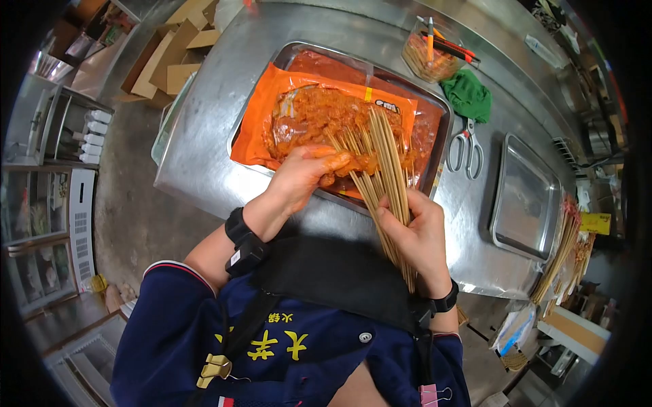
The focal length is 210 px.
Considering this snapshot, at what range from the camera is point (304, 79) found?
354 mm

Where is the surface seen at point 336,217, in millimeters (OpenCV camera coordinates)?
(33, 31, 387)

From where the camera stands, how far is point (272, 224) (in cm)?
27.1

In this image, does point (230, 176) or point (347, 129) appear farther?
point (230, 176)

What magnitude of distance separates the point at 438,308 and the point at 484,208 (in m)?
0.31

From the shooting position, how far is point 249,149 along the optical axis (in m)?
0.35

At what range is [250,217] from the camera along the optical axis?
0.26m

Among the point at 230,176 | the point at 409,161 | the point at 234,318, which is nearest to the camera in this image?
the point at 234,318

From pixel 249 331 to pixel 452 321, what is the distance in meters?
0.31

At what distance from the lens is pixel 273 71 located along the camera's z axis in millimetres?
352

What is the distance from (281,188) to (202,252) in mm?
162

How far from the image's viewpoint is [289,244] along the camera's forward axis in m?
0.27

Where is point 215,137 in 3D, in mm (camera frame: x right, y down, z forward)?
(-220, -136, 392)

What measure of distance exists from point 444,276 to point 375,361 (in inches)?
5.68

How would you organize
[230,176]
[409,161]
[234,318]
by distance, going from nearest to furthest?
[234,318], [409,161], [230,176]

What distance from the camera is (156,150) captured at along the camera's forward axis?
0.61m

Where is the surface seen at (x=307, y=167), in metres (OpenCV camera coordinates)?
(-0.014, -0.041, 0.253)

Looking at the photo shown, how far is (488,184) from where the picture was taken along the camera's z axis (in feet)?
1.28

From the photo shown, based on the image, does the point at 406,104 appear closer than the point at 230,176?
Yes

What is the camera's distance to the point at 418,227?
0.715 ft

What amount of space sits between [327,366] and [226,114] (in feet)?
1.49

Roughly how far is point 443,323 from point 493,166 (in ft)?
1.31

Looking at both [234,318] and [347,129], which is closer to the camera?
[234,318]
